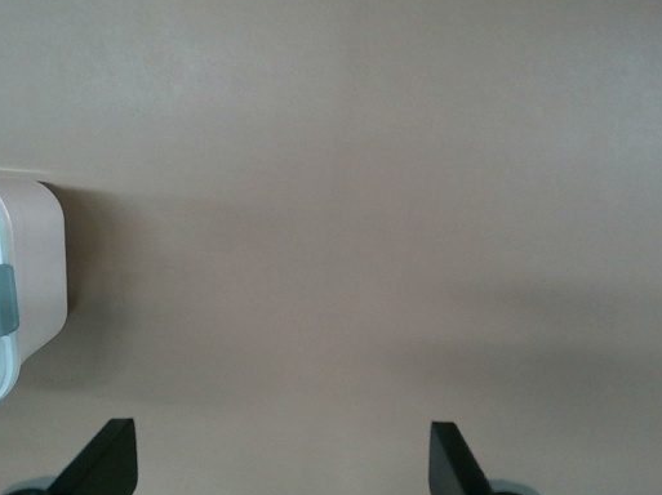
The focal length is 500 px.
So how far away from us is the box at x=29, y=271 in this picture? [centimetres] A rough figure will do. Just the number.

48

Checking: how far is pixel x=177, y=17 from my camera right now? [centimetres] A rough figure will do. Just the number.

53

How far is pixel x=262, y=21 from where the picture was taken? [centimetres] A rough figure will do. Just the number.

53

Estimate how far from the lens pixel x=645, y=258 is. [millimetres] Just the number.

554

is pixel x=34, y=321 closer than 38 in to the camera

Yes

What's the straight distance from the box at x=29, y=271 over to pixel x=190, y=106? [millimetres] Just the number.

237

